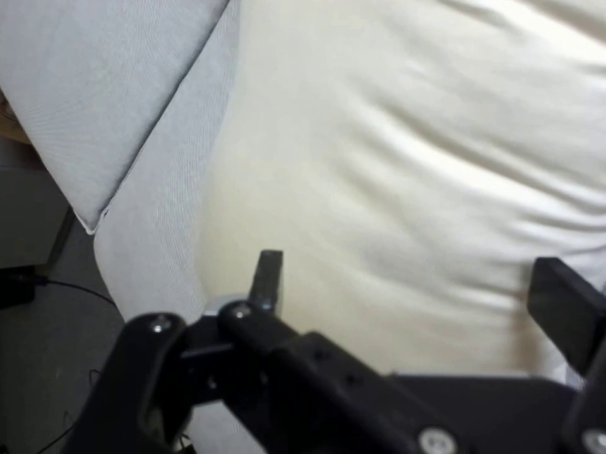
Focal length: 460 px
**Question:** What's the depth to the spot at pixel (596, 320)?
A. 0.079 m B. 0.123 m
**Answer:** B. 0.123 m

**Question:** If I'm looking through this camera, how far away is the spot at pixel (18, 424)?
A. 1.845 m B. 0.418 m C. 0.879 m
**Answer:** A. 1.845 m

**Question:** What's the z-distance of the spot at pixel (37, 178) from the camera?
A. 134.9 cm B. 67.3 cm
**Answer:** A. 134.9 cm

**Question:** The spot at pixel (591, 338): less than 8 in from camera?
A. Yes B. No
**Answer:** A. Yes

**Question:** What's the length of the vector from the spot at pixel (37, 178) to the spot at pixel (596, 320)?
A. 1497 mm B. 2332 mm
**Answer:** A. 1497 mm

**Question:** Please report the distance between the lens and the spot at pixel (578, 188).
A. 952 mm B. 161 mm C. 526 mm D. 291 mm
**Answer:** B. 161 mm

